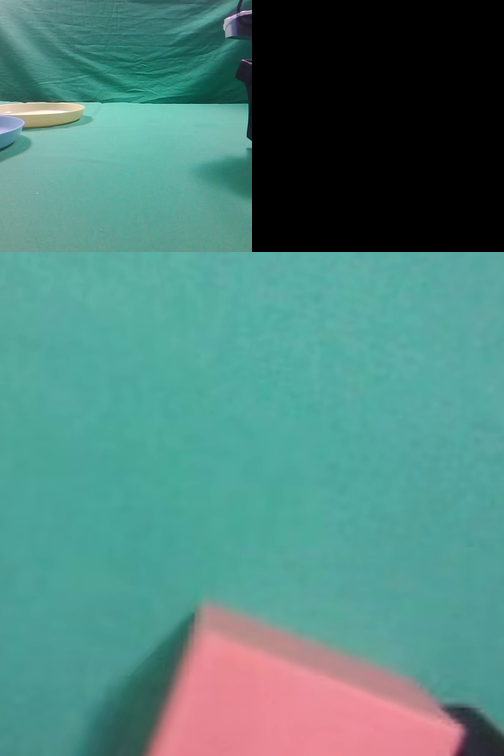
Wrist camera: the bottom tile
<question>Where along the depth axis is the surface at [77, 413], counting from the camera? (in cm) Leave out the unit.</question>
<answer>13.7</answer>
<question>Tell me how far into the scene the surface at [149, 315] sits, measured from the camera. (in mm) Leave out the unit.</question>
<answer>137</answer>
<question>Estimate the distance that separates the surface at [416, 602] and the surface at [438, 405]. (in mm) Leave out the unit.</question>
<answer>27</answer>
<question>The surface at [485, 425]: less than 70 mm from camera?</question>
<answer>No</answer>
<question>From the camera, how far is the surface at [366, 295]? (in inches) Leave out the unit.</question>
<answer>5.4</answer>
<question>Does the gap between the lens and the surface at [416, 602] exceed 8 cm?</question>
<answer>Yes</answer>
